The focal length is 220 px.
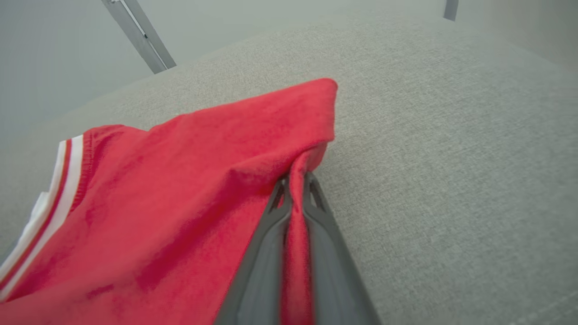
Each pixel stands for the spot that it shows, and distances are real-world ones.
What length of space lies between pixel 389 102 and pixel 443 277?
13.3 cm

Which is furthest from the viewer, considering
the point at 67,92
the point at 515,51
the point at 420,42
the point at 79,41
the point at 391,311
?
the point at 67,92

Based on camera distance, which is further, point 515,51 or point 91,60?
point 91,60

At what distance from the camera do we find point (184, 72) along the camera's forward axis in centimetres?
32.7

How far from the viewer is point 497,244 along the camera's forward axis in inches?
4.31

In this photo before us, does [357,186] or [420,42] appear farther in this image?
[420,42]

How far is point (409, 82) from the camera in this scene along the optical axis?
198 mm

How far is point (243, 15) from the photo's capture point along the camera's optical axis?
0.64 m

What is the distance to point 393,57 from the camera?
0.23 metres

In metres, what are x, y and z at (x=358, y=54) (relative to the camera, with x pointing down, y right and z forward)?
(-0.119, 0.078, 0.246)

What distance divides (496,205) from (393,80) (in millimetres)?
132

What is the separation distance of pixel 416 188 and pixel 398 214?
2.1 centimetres

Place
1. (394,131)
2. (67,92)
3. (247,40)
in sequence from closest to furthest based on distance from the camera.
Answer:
(394,131) → (247,40) → (67,92)

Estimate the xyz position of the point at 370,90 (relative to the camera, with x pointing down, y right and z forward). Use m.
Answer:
(-0.065, 0.075, 0.202)

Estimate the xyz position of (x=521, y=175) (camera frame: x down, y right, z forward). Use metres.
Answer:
(0.008, 0.138, 0.126)

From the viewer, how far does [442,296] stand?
0.11 m

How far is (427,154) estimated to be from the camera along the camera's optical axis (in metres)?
0.15

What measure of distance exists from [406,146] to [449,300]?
9.4 cm

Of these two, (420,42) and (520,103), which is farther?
(420,42)

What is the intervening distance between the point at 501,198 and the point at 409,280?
7.1cm

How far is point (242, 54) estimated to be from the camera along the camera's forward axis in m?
0.32

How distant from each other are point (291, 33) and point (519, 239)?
1.123 ft

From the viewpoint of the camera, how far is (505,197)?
0.12m
